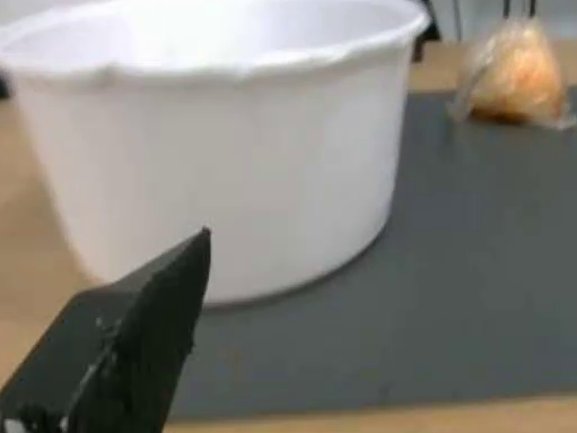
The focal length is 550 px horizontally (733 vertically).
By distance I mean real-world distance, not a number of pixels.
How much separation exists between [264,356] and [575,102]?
376 millimetres

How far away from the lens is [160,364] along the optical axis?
11.2 centimetres

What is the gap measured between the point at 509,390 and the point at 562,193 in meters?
0.165

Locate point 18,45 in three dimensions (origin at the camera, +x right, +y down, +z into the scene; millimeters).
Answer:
(-144, -69, 329)

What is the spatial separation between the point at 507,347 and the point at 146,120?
0.170 metres

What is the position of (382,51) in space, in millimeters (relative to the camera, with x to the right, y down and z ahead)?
(45, -57, 256)

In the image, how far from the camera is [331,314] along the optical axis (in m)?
0.268

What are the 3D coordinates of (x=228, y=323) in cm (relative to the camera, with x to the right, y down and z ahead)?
(-2.8, 3.9, 27.3)

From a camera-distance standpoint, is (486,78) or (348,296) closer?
(348,296)

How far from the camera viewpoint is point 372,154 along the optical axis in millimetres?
280

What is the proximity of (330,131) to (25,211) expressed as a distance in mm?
254

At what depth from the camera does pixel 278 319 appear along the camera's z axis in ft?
0.890

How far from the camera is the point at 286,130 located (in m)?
0.245

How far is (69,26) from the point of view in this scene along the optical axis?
37.1cm

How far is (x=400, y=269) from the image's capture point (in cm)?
29.2

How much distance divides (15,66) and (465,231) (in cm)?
23.1

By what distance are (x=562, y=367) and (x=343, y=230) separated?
4.73 inches

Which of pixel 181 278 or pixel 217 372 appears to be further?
pixel 217 372

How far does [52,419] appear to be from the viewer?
0.083m

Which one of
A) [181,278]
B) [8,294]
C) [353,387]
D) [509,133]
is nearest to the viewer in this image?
[181,278]

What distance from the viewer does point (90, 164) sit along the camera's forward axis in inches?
10.06

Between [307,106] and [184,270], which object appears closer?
[184,270]

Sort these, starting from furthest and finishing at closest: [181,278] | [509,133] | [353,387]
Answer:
[509,133] → [353,387] → [181,278]
